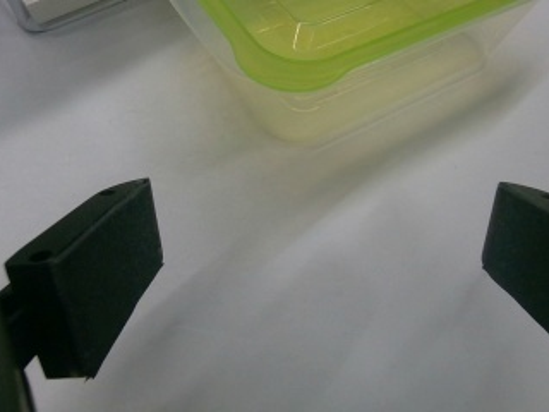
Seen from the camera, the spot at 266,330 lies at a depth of 12 centimetres.
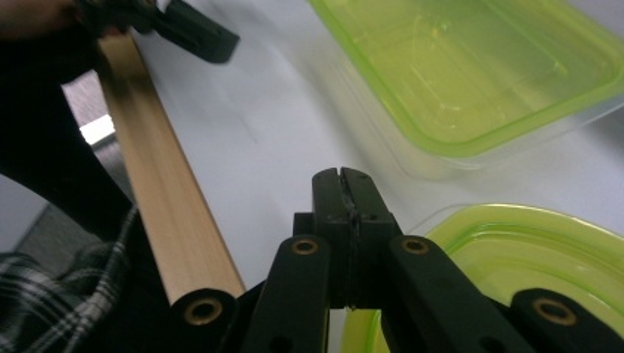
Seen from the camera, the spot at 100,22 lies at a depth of 16 centimetres.
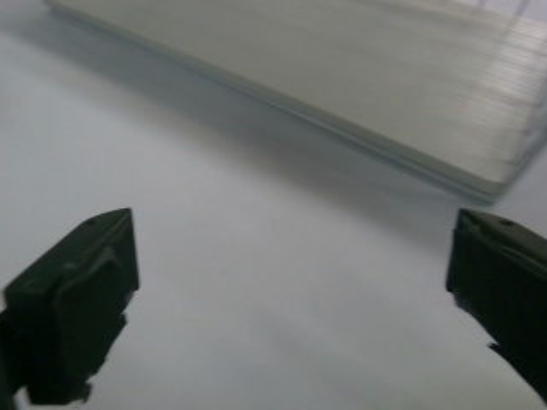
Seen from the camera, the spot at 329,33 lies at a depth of 27 centimetres.
